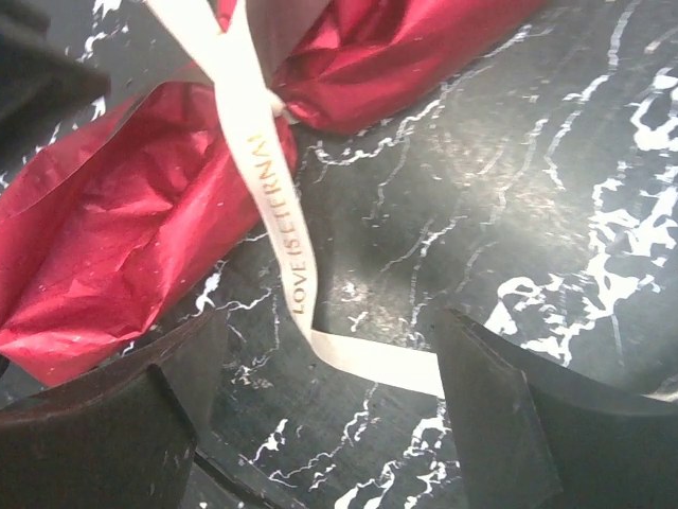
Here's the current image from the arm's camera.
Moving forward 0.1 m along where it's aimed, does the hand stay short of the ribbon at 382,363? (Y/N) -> N
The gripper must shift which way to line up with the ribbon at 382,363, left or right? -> right
